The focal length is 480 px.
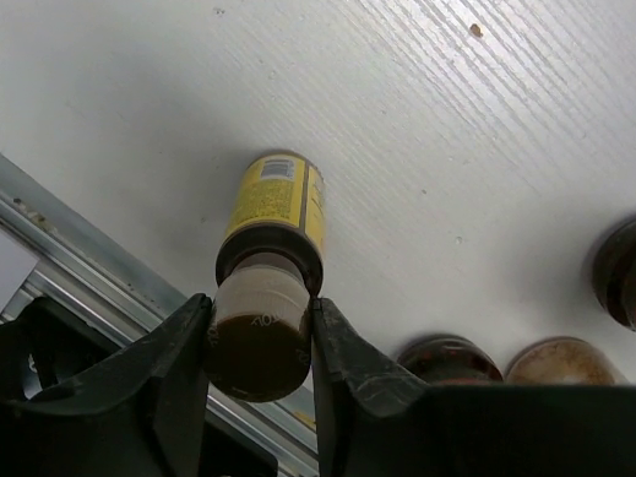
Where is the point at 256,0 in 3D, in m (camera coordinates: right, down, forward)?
(-0.029, -0.111, 0.224)

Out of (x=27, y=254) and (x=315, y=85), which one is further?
(x=27, y=254)

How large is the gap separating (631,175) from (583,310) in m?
0.080

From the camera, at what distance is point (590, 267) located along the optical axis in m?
0.277

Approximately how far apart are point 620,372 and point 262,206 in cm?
23.4

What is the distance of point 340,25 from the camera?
0.229 meters

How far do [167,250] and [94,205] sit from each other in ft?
0.154

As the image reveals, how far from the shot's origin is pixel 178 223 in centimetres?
26.4

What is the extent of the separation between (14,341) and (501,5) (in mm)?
329

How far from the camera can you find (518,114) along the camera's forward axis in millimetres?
246

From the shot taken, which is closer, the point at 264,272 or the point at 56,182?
the point at 264,272

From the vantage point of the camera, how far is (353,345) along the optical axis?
101 mm

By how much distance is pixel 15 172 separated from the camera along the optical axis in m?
0.263

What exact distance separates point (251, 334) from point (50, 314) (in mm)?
219

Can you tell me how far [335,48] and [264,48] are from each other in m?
0.034

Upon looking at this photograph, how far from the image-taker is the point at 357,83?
0.239 m

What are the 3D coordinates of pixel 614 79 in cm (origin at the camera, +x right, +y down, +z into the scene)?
(14.0, -7.6, 24.0)

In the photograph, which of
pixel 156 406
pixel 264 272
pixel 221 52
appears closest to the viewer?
pixel 156 406

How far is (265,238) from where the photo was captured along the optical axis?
0.158 m

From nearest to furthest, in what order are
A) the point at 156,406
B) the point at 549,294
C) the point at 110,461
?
the point at 110,461
the point at 156,406
the point at 549,294

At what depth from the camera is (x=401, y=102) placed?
24.2cm

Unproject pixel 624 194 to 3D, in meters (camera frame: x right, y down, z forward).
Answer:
(0.159, -0.023, 0.262)
